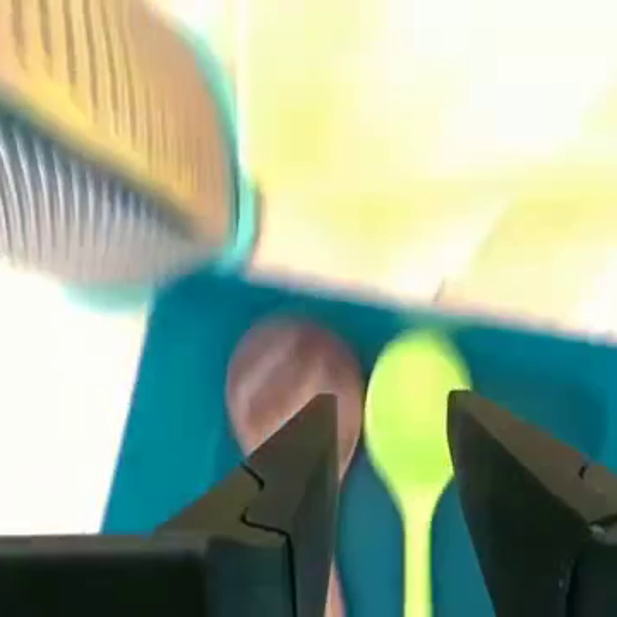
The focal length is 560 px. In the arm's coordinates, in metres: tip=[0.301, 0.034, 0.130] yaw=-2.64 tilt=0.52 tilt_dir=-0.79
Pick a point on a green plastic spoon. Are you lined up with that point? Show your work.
Green plastic spoon: pixel (413, 403)
Spot straight below the gripper: (410, 403)
Gap right in the image ≈ 0.002 m
Gap up in the image ≈ 0.000 m
Image right, in the arm's axes = (cos(yaw), sin(yaw)) = (cos(-2.64), sin(-2.64)) = (-0.877, -0.481)
Image up, in the arm's axes = (-sin(yaw), cos(yaw)) = (0.481, -0.877)
Move = gap right * image right + gap up * image up = 0.002 * (-0.877, -0.481) + 0.000 * (0.481, -0.877) = (-0.002, -0.001) m
New position = tip + move = (0.301, 0.034) + (-0.002, -0.001) = (0.299, 0.033) m
Length of the move = sqrt((-0.002)^2 + (-0.001)^2) = 0.002 m
Lined up (within 0.02 m)? 0.002 < 0.02, so yes
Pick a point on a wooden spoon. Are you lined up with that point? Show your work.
Wooden spoon: pixel (285, 381)
Spot straight below the gripper: (410, 403)
Gap right in the image ≈ -0.052 m
Gap up in the image ≈ 0.010 m
Image right, in the arm's axes = (cos(yaw), sin(yaw)) = (cos(-2.64), sin(-2.64)) = (-0.877, -0.481)
Image up, in the arm's axes = (-sin(yaw), cos(yaw)) = (0.481, -0.877)
Move = gap right * image right + gap up * image up = -0.052 * (-0.877, -0.481) + 0.010 * (0.481, -0.877) = (0.050, 0.016) m
New position = tip + move = (0.301, 0.034) + (0.050, 0.016) = (0.351, 0.050) m
Length of the move = sqrt(0.050^2 + 0.016^2) = 0.052 m
Lined up (within 0.02 m)? 0.052 >= 0.02, so no
